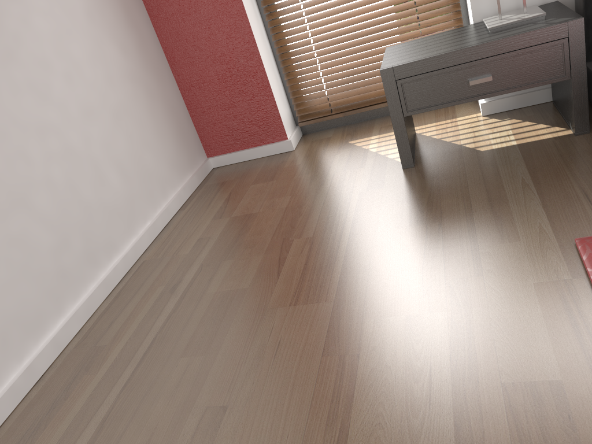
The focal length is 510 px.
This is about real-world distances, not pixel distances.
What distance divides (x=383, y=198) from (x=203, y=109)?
1.29 metres

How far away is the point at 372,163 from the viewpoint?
7.53 ft

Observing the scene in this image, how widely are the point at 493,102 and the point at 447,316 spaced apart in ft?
4.61

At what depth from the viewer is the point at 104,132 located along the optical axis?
213 centimetres

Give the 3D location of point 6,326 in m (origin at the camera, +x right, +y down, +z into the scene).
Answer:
(-0.88, 0.32, 1.55)

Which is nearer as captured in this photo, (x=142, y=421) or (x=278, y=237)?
(x=142, y=421)

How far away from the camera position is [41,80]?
6.04ft

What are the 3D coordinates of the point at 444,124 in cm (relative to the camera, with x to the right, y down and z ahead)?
(71, -46, 244)

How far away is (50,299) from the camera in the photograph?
172 cm

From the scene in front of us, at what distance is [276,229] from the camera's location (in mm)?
2016

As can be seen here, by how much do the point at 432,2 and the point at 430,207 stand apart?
1.22 meters

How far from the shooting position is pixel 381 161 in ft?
7.49

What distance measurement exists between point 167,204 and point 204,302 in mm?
881

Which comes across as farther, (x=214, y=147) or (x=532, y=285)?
(x=214, y=147)

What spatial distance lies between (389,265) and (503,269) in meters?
0.33

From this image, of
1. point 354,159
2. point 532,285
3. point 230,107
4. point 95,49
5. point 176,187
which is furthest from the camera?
point 230,107

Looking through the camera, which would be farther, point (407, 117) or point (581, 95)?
point (407, 117)

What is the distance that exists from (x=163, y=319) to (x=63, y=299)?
381mm

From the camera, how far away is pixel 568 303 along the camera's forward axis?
121cm

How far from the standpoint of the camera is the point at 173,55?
8.76ft

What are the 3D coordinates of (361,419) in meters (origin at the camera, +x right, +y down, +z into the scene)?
(0.14, 0.42, 1.10)

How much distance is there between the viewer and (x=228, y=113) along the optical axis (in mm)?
2769

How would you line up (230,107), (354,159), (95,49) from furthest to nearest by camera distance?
(230,107) → (354,159) → (95,49)
